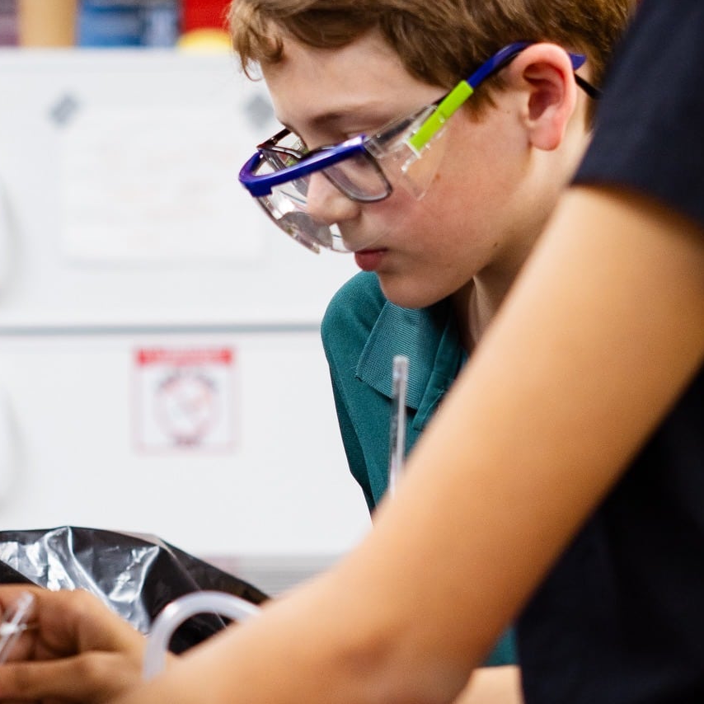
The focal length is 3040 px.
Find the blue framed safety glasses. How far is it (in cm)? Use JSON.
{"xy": [363, 161], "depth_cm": 163.5}
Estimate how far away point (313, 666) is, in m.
1.15
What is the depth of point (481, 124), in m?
1.66
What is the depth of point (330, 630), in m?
1.15
